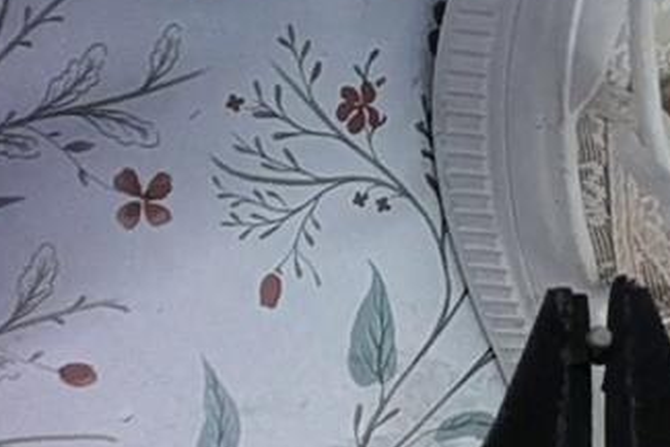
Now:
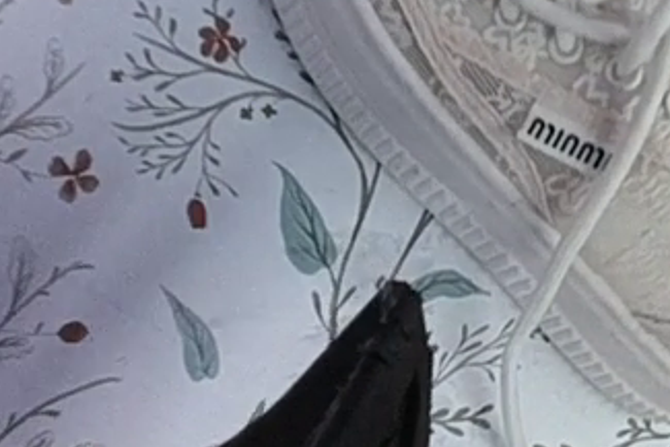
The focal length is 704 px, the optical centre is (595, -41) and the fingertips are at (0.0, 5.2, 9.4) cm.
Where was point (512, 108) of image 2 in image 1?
out of view
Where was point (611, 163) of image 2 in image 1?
out of view
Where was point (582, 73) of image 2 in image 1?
out of view
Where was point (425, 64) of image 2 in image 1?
[608, 249]
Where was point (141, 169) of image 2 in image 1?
[225, 221]
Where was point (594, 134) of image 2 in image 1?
out of view
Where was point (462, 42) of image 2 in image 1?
[650, 240]
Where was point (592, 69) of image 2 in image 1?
out of view
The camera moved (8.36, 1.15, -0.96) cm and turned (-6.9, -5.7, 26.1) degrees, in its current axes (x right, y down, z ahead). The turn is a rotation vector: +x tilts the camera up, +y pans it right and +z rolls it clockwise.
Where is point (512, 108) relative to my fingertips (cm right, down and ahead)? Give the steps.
In image 1: out of view, so can't triangulate
Depth ≈ 16.7 cm
Right of the camera = (x - centre x) × depth / focal length = (512 - 595) × 16.7 / 704 = -2.0 cm
Down from the camera = (y - centre y) × depth / focal length = (108 - (-41)) × 16.7 / 704 = 3.5 cm
From the fingertips = (right, down, depth) - fingertips = (-2.0, 3.5, 16.7) - (0.0, 5.2, 9.4) = (-2.0, -1.7, 7.3) cm
If I closed now, would that point be between the fingertips? no
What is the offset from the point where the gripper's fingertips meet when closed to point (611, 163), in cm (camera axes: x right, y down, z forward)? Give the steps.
In image 1: out of view, so can't triangulate
Depth ≈ 16.1 cm
Right of the camera = (x - centre x) × depth / focal length = (611 - 595) × 16.1 / 704 = 0.4 cm
Down from the camera = (y - centre y) × depth / focal length = (163 - (-41)) × 16.1 / 704 = 4.7 cm
From the fingertips = (right, down, depth) - fingertips = (0.4, 4.7, 16.1) - (0.0, 5.2, 9.4) = (0.4, -0.5, 6.7) cm
If I closed now, would that point be between the fingertips? no
